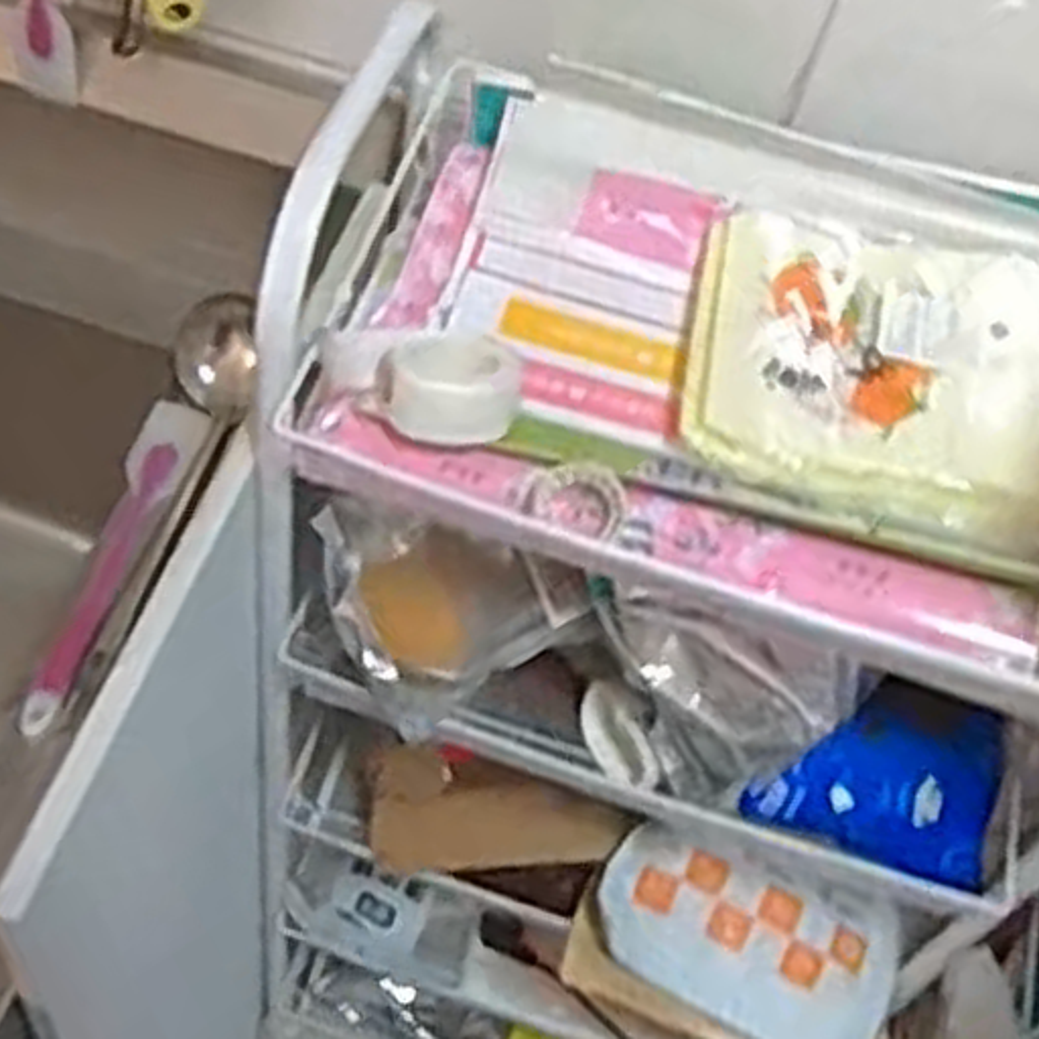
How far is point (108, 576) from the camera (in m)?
0.753
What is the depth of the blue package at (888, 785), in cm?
75.8
